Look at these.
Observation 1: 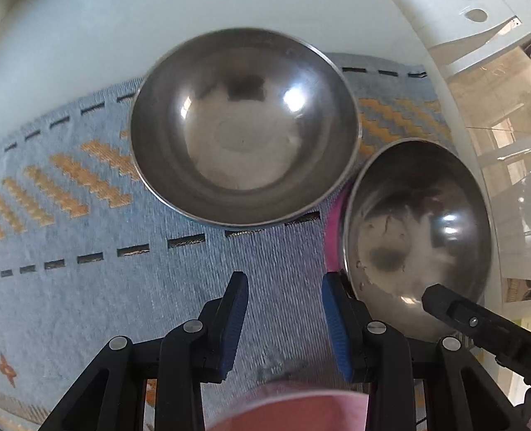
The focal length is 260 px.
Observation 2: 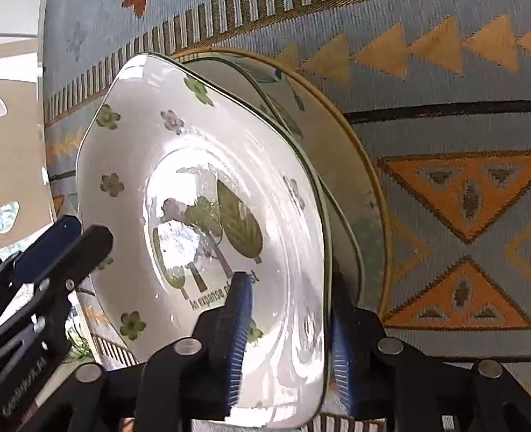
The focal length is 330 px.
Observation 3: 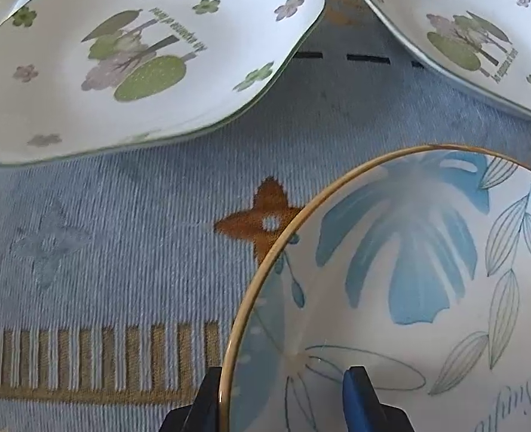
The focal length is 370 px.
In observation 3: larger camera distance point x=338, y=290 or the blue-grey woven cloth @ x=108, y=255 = blue-grey woven cloth @ x=108, y=255
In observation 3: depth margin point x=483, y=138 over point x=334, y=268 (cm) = 8.5
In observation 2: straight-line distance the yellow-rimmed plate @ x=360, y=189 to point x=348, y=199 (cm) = 0.6
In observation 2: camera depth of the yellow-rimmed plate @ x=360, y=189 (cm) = 11.9
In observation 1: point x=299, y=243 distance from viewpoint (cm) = 16.9
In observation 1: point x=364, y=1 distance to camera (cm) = 22.4
